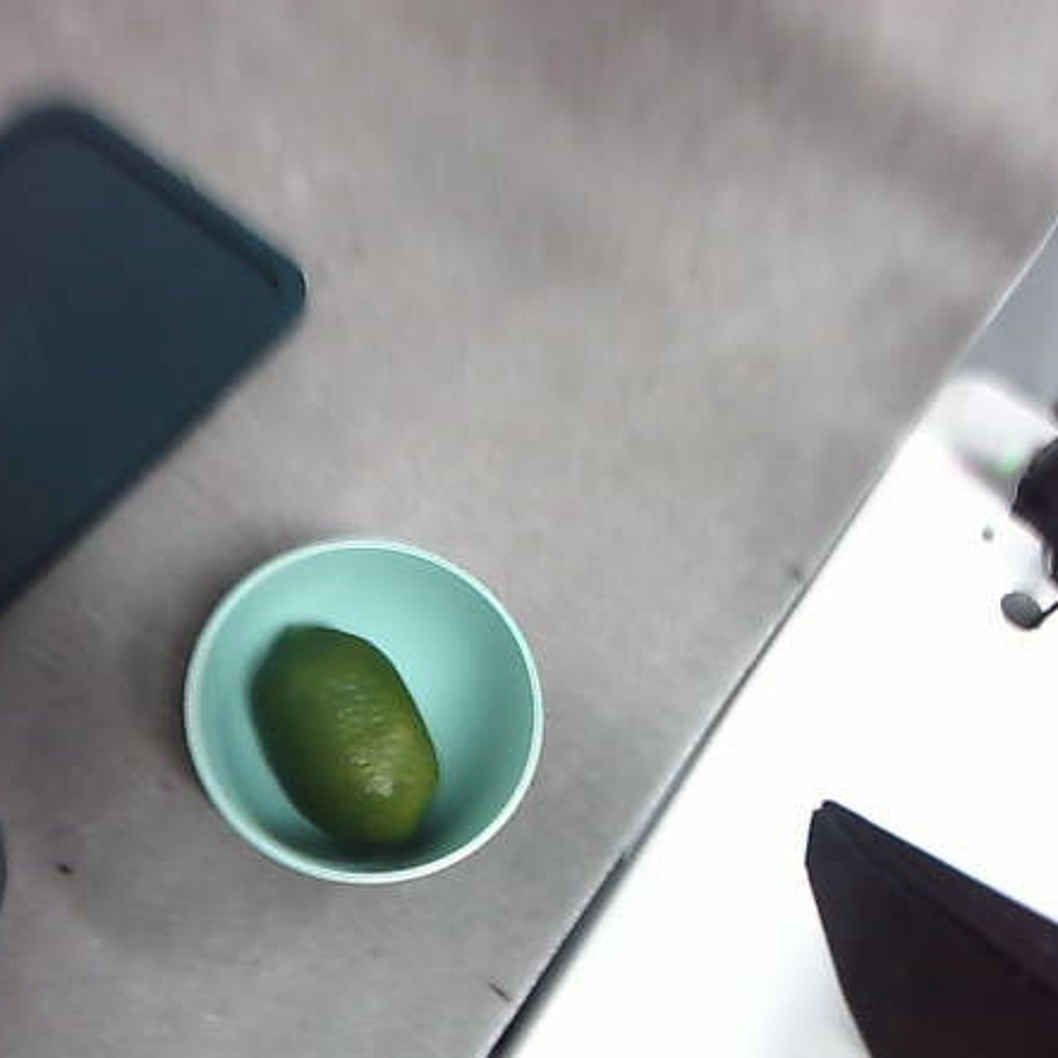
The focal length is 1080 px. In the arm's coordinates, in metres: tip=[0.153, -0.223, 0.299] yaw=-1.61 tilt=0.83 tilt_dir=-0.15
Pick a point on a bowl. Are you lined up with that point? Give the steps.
Bowl: pixel (489, 649)
Going straight down, the gripper lands at: (321, 1029)
Offset right in the image ≈ 0.055 m
Offset up in the image ≈ 0.125 m
Image right, in the arm's axes = (cos(yaw), sin(yaw)) = (cos(-1.61), sin(-1.61)) = (-0.039, -0.999)
Image up, in the arm's axes = (-sin(yaw), cos(yaw)) = (0.999, -0.039)
Move = offset right × image right + offset up × image up = 0.055 × (-0.039, -0.999) + 0.125 × (0.999, -0.039) = (0.123, -0.060) m
Target = tip + move = (0.153, -0.223) + (0.123, -0.060) = (0.276, -0.283) m
Distance to move = √(0.123² + (-0.060)²) = 0.137 m
Lined up (within 0.02 m)? 0.137 ≥ 0.02, so no
